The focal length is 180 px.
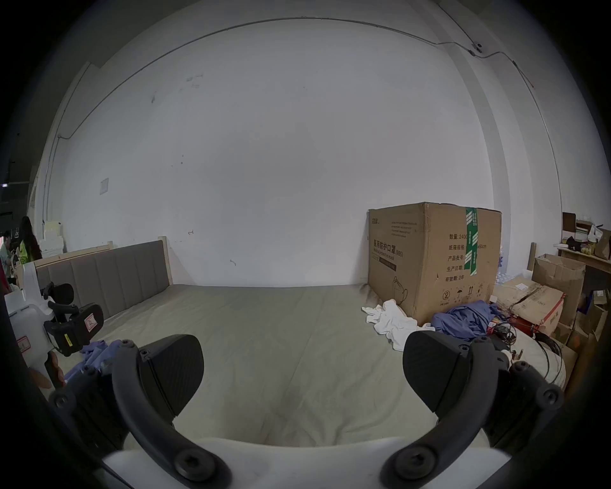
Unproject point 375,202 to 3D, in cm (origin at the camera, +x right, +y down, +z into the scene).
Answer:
(45.8, -28.2, 111.9)

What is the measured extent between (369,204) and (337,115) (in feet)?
2.192

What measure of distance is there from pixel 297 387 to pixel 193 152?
1.509 m

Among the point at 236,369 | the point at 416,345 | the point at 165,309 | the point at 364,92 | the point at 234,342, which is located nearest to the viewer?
the point at 416,345

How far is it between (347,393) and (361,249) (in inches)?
36.37

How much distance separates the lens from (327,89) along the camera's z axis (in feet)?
3.306

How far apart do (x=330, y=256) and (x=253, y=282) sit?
0.553m

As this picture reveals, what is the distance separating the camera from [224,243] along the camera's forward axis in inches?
45.63

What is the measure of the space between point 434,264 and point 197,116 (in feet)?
5.833

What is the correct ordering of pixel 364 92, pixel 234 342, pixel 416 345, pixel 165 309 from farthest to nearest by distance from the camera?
pixel 364 92
pixel 165 309
pixel 234 342
pixel 416 345

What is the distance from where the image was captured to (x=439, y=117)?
3.288ft

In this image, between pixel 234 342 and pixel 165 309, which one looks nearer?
pixel 234 342

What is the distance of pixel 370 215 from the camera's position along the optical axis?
1.084 meters

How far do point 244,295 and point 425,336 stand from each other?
107.5 centimetres

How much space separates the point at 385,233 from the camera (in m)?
0.878

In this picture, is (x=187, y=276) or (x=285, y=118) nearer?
(x=285, y=118)

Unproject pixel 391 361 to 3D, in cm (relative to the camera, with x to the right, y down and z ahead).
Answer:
(26.3, 35.8, 44.3)

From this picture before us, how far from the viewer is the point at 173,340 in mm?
59

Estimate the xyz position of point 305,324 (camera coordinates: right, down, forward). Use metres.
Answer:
(0.000, 0.331, 0.709)

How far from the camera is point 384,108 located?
1018 millimetres

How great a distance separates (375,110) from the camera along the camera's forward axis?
1.024 m

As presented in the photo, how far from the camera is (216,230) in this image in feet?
3.763

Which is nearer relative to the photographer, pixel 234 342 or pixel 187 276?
pixel 234 342
